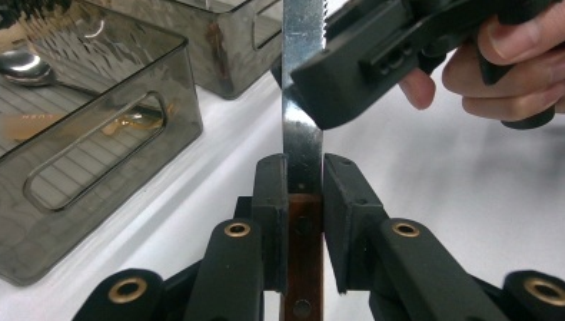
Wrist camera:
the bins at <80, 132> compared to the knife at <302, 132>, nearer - The knife.
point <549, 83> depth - 149 mm.
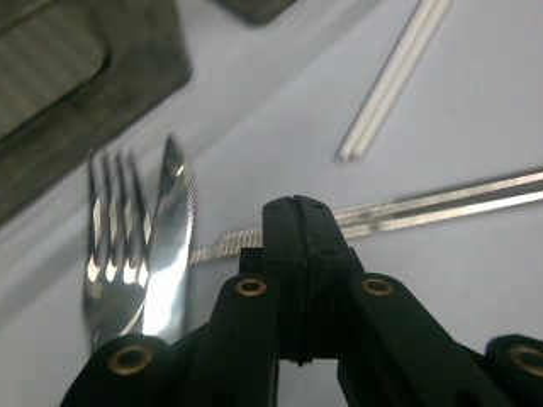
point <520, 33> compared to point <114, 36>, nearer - Point <114, 36>.
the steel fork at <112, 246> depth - 132 mm.
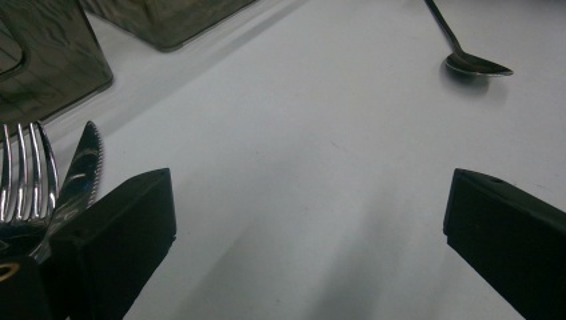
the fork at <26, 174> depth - 135 mm.
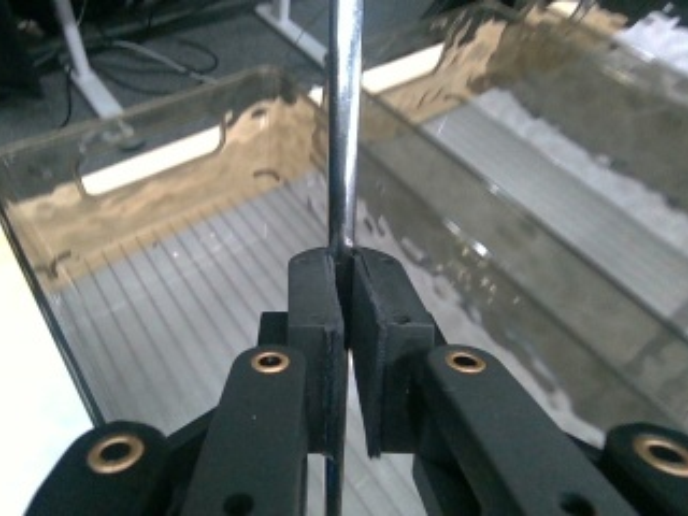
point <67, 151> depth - 212 mm.
